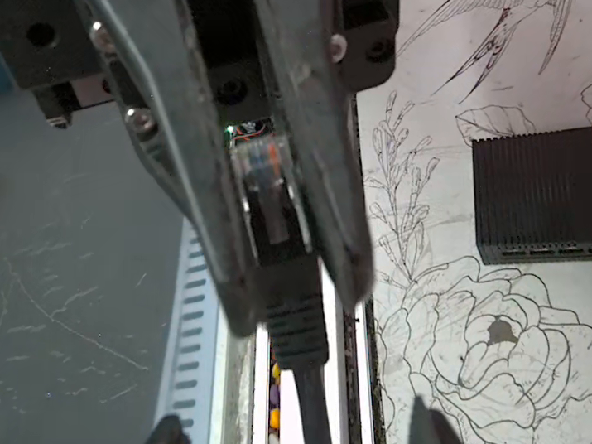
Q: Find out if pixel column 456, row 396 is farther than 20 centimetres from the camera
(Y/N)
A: Y
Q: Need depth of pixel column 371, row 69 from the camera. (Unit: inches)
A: Its depth is about 5.8 inches.
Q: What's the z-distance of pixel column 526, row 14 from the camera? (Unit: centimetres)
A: That's 39.0 centimetres.
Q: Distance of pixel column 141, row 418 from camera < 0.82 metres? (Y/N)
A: Y
